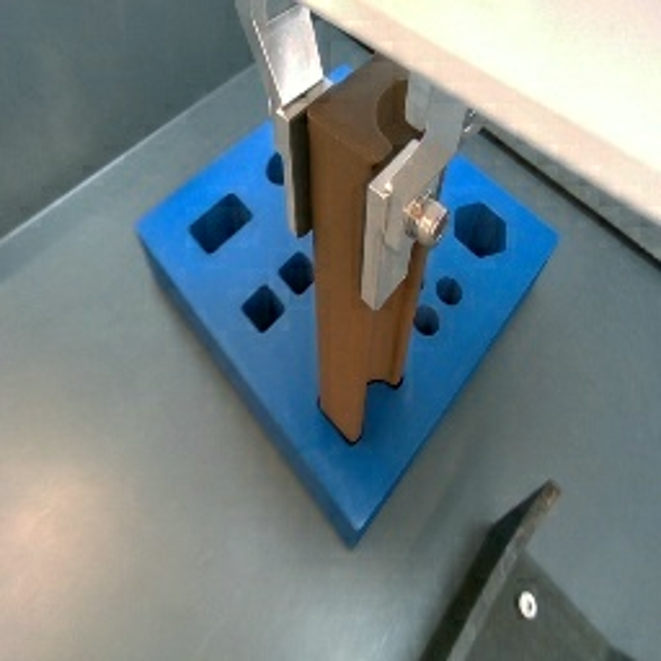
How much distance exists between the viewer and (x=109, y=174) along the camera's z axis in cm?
38.9

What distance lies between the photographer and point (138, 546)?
0.254 meters

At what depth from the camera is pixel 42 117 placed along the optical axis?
33.9 cm

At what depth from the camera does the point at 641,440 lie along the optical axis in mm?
291

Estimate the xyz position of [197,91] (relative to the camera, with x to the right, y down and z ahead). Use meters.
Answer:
(-0.135, -0.192, 0.430)

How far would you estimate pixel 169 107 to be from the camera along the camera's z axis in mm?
415

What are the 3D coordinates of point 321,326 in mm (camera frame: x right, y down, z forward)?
(-1, -1, 187)

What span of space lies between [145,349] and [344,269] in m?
0.218

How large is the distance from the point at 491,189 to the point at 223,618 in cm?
30.0

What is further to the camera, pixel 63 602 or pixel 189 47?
pixel 189 47

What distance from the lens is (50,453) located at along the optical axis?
10.87 inches

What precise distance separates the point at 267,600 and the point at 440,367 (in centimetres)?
15.1

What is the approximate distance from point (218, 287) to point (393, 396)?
129 mm

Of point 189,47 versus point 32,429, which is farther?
point 189,47

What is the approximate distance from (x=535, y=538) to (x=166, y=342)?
28.4cm

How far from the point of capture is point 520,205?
1.031 ft

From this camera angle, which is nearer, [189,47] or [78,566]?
[78,566]

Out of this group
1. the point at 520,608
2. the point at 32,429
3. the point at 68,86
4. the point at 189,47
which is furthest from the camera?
the point at 189,47

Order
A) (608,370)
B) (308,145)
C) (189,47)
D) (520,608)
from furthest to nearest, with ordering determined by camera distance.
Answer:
(189,47) → (608,370) → (520,608) → (308,145)

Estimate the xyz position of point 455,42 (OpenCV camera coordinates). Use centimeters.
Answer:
(2.3, -3.8, 7.1)

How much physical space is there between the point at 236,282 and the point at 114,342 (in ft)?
0.371

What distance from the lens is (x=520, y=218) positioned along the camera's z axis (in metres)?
0.309

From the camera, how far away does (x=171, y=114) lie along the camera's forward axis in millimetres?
420
